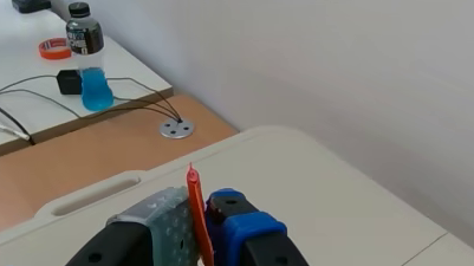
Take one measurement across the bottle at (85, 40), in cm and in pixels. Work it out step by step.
Real size ≈ 22.6 cm
Edge pixels: (76, 3), (103, 108)
Size in the image = √((103 - 76)² + (108 - 3)²) = 108 px
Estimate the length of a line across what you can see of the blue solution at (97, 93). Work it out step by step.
Real size ≈ 9.2 cm
Edge pixels: (96, 67), (98, 110)
Size in the image = √((98 - 96)² + (110 - 67)²) = 43 px
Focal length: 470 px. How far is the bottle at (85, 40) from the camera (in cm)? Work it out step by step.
Distance from the camera = focal length · real size / size in the image = 470 · 22.6 / 108 = 98.4 cm
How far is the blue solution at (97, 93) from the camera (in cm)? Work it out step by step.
Distance from the camera = focal length · real size / size in the image = 470 · 9.2 / 43 = 100.6 cm
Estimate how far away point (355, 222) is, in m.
0.489
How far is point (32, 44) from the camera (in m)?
1.256
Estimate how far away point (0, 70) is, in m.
1.142
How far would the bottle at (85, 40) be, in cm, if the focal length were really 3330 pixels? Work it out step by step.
Distance from the camera = focal length · real size / size in the image = 3330 · 22.6 / 108 = 696.8 cm
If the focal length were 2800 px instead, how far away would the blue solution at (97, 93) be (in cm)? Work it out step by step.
Distance from the camera = focal length · real size / size in the image = 2800 · 9.2 / 43 = 599.1 cm
